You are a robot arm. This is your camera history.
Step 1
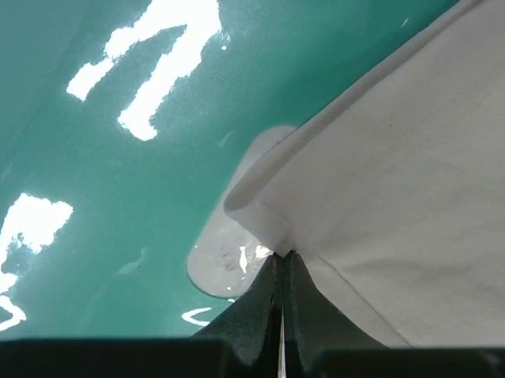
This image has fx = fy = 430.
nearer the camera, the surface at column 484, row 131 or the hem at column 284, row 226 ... the surface at column 484, row 131
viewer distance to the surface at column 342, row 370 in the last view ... 0.031 m
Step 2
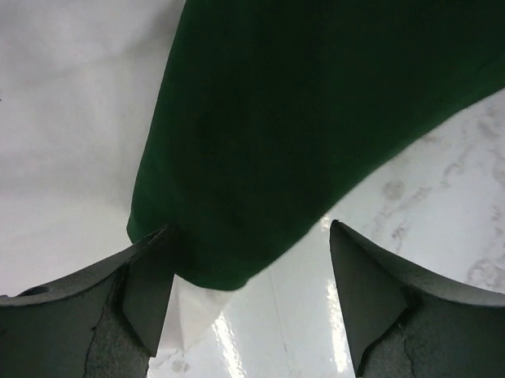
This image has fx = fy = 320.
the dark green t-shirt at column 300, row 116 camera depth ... 0.158 m
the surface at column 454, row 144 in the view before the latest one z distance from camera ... 0.144 m
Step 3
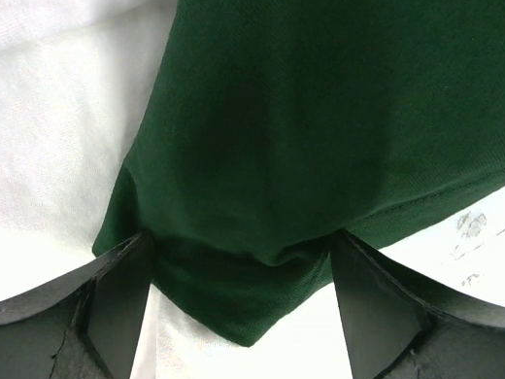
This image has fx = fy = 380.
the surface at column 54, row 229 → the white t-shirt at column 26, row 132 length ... 0.040 m
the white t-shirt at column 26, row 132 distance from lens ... 0.131 m
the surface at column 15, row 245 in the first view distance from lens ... 0.185 m
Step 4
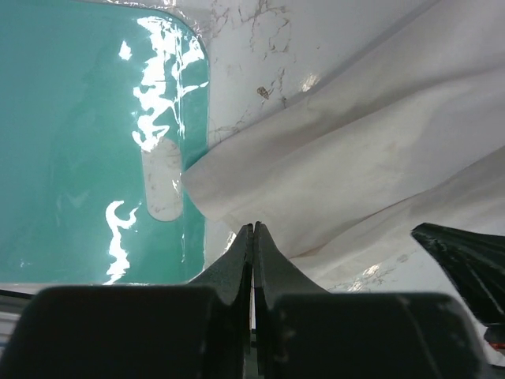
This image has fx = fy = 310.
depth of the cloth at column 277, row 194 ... 0.271 m
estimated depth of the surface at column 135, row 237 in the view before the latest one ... 0.131 m
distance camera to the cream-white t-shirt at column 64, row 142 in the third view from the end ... 0.166 m
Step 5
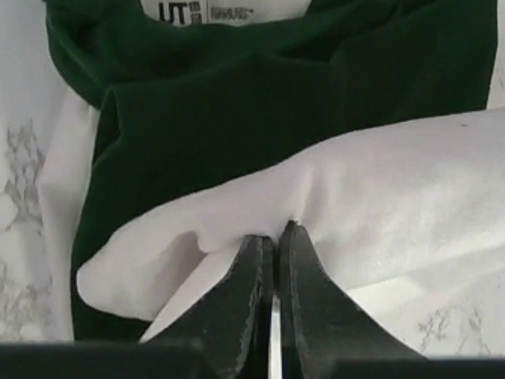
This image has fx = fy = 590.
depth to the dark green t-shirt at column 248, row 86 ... 0.270 m
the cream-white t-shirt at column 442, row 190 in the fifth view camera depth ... 0.174 m
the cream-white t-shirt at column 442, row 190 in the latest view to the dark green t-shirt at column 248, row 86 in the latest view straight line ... 0.122 m
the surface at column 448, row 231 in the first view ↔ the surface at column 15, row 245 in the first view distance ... 0.176 m
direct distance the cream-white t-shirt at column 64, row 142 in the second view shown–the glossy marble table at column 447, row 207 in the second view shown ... 0.221 m
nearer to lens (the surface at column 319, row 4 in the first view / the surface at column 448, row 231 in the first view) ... the surface at column 319, row 4 in the first view
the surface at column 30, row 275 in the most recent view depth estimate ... 0.276 m
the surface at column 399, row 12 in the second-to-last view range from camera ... 0.199 m
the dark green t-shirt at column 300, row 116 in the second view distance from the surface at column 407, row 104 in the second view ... 0.054 m
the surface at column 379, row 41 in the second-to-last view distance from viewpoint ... 0.207 m
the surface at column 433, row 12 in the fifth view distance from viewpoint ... 0.320 m
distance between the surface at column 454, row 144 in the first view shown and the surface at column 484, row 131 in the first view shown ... 0.011 m
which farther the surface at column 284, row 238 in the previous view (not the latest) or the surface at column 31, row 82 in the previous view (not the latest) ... the surface at column 284, row 238 in the previous view (not the latest)
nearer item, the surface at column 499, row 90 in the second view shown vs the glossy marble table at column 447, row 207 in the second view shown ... the surface at column 499, row 90 in the second view shown
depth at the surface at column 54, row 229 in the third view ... 0.149 m
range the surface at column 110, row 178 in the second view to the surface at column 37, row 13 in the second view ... 0.081 m
